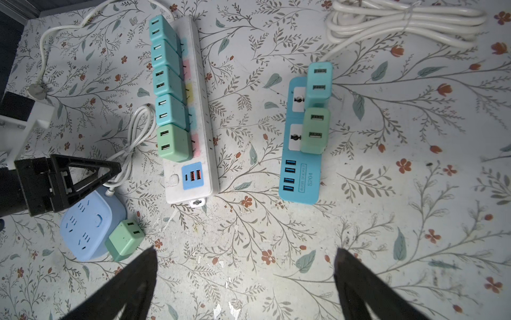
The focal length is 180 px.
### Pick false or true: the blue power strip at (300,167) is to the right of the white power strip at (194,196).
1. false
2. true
2

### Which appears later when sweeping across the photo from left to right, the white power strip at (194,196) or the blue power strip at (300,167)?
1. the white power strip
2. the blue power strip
2

